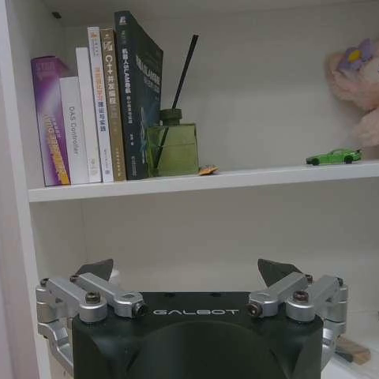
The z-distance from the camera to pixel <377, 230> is 0.706 metres.
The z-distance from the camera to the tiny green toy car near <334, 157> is 0.515 metres.
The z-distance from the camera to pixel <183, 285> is 0.700 metres.
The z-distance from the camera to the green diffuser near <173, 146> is 0.547 metres.
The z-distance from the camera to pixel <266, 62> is 0.665 metres.
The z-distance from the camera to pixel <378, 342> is 0.606 metres.
